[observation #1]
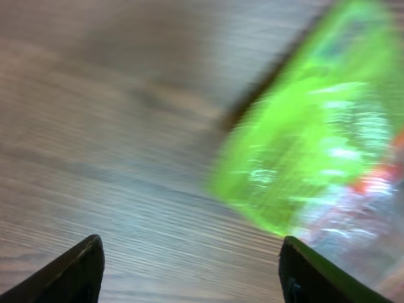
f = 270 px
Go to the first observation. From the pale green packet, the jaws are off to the left as seen in the photo.
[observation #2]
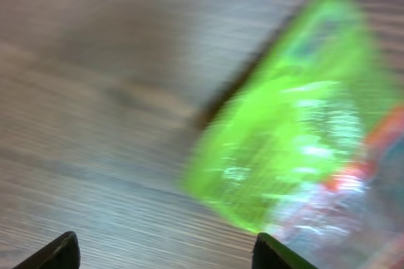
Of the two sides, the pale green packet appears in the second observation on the right.
